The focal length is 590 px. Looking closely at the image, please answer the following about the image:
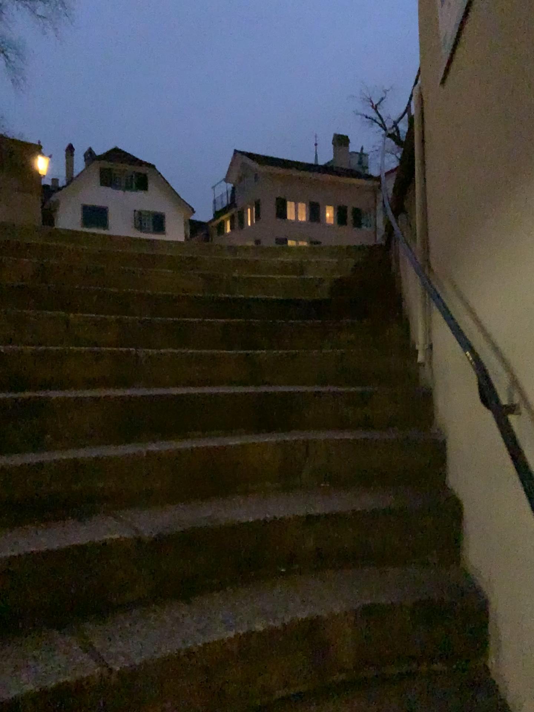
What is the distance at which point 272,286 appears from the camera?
3.58m

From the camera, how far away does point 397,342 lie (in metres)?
3.03

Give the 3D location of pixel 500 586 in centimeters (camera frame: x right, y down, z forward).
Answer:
(55, 56, 139)

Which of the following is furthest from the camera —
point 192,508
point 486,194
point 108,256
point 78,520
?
point 108,256

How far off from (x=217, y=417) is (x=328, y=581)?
0.88 metres

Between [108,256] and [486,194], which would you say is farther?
[108,256]

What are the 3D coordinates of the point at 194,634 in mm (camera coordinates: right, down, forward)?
(-157, 632, 1307)

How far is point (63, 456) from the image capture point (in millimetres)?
1837

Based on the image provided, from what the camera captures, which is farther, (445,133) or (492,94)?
(445,133)

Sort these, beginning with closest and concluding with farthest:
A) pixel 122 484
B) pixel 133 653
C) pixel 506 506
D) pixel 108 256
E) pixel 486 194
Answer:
pixel 133 653
pixel 506 506
pixel 486 194
pixel 122 484
pixel 108 256

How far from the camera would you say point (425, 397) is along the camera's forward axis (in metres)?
2.51

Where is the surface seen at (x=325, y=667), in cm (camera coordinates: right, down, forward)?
(15, 78, 145)

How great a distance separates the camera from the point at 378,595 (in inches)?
60.7

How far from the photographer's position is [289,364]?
277 centimetres

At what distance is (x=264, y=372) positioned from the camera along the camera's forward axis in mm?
2676

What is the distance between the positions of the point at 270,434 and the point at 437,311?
0.79 meters

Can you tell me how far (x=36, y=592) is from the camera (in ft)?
4.58

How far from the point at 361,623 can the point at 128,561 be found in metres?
0.62

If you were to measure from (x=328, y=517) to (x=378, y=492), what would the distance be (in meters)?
0.22

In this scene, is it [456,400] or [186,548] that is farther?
[456,400]

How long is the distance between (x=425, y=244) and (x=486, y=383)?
117 centimetres

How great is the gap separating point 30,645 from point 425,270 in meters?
1.84

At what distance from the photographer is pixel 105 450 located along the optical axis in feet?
6.36
